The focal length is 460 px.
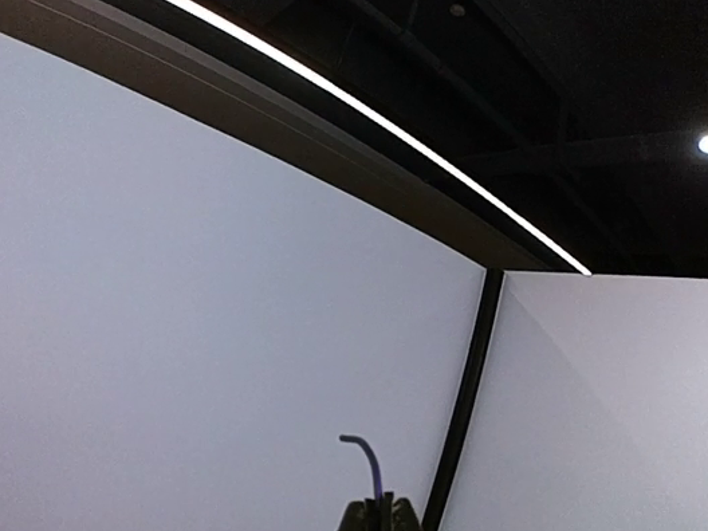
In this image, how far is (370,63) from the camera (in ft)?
8.921

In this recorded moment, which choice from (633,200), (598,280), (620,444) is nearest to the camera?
(620,444)

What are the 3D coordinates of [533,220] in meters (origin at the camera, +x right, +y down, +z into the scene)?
(1.471, -0.374, 3.587)

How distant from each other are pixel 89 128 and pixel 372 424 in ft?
2.209

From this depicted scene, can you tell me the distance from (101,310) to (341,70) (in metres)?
2.398

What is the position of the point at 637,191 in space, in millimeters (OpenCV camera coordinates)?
(2095, -562, 2936)

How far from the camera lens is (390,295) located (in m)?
0.834

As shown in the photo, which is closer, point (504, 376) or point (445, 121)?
point (504, 376)

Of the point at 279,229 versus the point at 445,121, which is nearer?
the point at 279,229

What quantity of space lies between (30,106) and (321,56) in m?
2.292

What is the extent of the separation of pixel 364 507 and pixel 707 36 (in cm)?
291.8

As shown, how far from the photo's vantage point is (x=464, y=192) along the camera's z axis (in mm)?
3402

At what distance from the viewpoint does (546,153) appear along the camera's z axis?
2.865m

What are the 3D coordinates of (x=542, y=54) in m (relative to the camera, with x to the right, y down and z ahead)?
(1.142, -1.299, 2.454)

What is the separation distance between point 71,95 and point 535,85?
2791 mm

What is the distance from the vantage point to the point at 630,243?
11.827ft

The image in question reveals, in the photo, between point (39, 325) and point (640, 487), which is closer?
point (39, 325)

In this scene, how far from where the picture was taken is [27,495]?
449 millimetres

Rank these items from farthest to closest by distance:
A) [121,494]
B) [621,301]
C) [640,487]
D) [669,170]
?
[669,170]
[621,301]
[640,487]
[121,494]

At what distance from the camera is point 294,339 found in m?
0.712

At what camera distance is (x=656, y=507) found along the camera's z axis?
0.579 meters

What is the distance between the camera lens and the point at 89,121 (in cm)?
50.9

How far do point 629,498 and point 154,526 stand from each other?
2.529 feet
